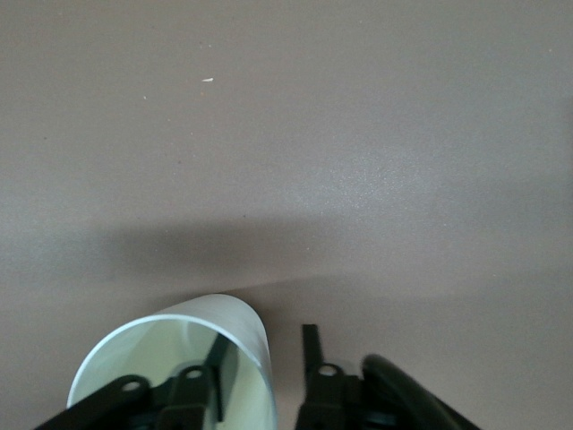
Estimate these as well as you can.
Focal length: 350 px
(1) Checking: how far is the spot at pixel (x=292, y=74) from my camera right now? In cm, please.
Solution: 20.4 centimeters from the camera.
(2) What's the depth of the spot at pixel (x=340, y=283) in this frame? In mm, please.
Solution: That's 202 millimeters.
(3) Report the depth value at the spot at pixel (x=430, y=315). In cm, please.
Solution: 20.1 centimeters.
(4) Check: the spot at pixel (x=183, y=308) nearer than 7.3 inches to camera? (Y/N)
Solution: Y
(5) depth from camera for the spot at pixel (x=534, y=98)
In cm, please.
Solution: It's roughly 20.1 centimeters from the lens.
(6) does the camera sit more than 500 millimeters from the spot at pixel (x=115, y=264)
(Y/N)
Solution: N
